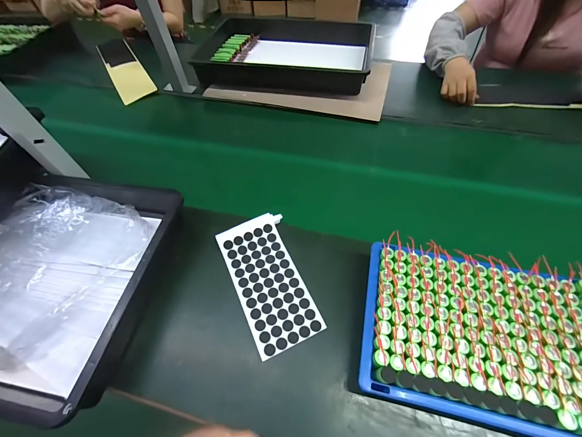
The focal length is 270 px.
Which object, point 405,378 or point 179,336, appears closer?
point 405,378

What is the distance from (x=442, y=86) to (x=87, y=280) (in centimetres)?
96.8

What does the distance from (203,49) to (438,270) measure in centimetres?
100.8

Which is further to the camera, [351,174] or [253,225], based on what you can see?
[351,174]

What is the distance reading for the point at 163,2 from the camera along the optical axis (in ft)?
3.58

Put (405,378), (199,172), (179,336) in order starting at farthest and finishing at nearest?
(199,172)
(179,336)
(405,378)

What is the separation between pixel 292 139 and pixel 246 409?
778 mm

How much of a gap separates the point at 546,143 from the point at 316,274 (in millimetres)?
931

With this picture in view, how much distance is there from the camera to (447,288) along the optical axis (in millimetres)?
375

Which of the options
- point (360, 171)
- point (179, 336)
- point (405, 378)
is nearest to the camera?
point (405, 378)

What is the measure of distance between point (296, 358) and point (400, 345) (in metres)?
0.16

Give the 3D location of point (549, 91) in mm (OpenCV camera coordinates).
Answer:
(920, -450, 957)

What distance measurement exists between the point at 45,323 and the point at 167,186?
758 mm

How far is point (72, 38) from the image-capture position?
1.19 metres

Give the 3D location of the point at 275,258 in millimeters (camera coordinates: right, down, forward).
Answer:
(-29, 75, 499)

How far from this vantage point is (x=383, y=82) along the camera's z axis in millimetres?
815

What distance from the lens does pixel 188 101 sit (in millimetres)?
888

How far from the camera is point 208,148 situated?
1.04m

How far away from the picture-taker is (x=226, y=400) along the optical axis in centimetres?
38.6

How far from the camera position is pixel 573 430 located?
0.29m

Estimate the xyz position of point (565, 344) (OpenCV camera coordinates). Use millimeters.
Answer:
(338, 155, 332)

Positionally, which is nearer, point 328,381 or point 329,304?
point 328,381

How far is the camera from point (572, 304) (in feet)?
1.18
